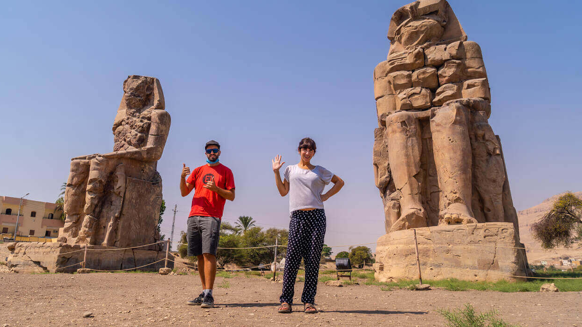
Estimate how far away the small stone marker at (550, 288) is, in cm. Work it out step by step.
Edges: (539, 289), (558, 289)
Real size across the line of sight: about 24.3 cm
Size in the image = 558 - 539 = 19 px
Focal length: about 410 px
Distance from the camera = focal length * real size / size in the image = 410 * 24.3 / 19 = 524.4 cm
